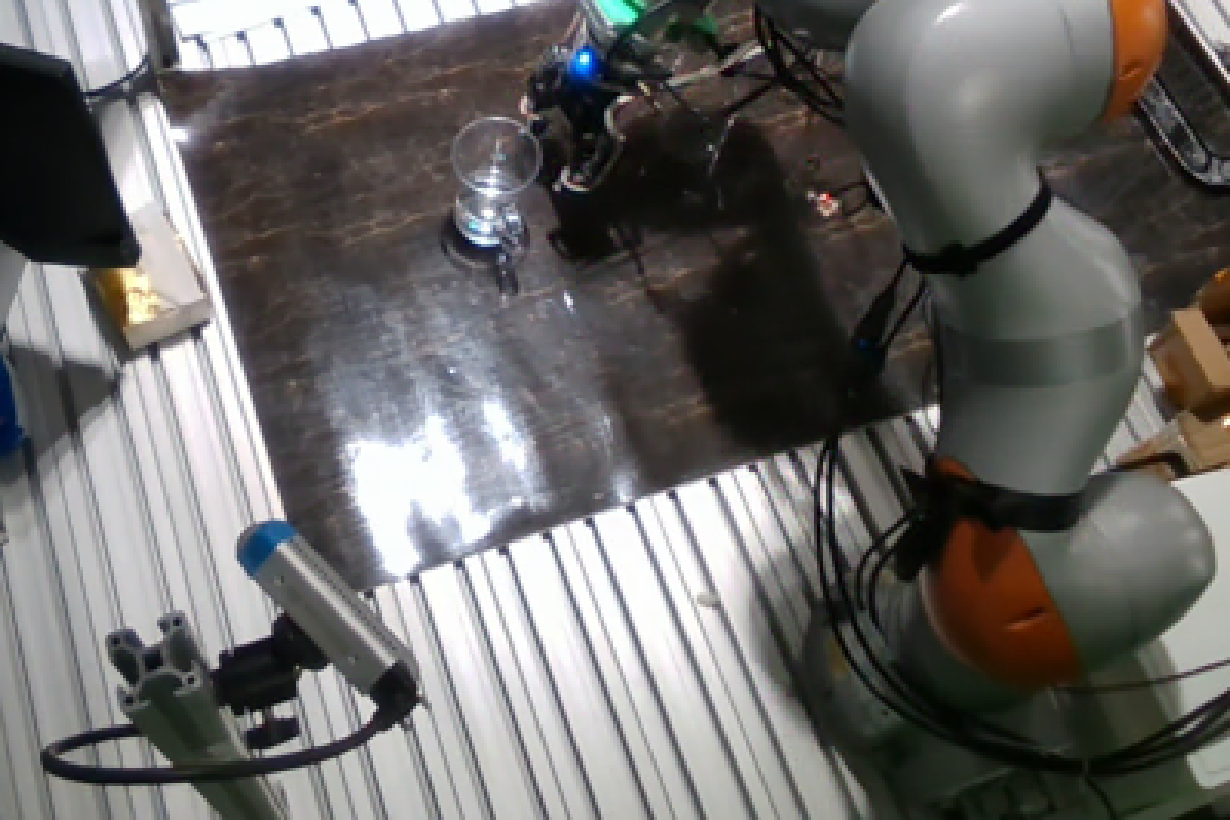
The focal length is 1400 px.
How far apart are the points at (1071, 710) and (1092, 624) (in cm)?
7.9
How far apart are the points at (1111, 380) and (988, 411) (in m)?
0.08
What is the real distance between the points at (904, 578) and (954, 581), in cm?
5.4
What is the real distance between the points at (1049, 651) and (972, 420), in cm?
16.4
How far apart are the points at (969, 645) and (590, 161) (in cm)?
61.3
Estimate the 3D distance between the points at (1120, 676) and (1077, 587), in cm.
8.0
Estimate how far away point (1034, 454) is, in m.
0.93
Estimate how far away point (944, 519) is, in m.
0.97
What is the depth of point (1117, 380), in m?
0.93
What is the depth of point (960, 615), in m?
0.96
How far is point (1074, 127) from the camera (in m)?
0.90
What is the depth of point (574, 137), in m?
1.40
